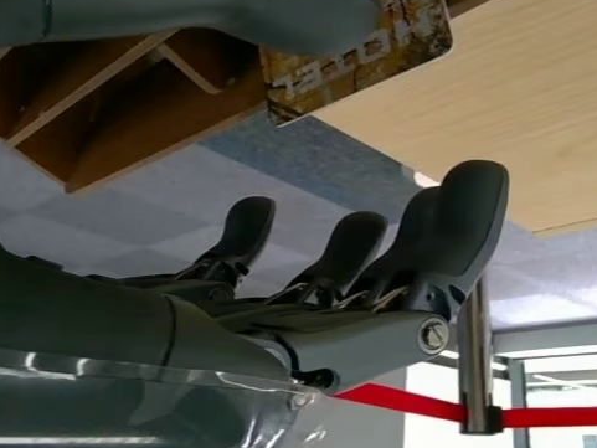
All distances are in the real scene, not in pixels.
- point-to-point distance the spot at [0, 122]–the spot at [92, 171]: 4.5 cm
- the spot at [32, 117] / the spot at [111, 138] distance: 3.2 cm
- the spot at [92, 171] range from camera: 25.1 cm
